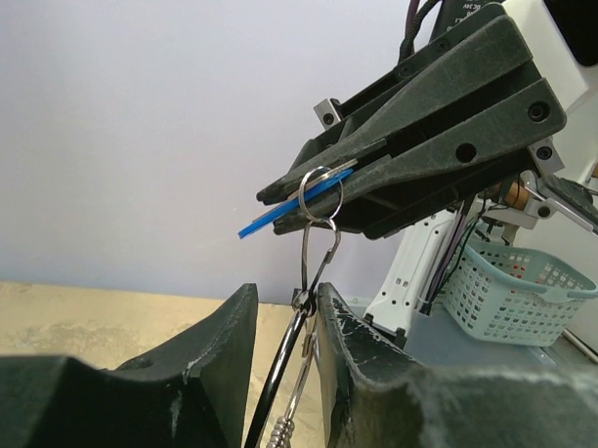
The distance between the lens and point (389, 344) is 87 mm.
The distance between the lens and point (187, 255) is 751 mm.
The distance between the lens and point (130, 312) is 664 mm.
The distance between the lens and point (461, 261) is 822 mm.
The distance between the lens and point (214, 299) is 761 mm.
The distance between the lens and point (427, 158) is 142 mm.
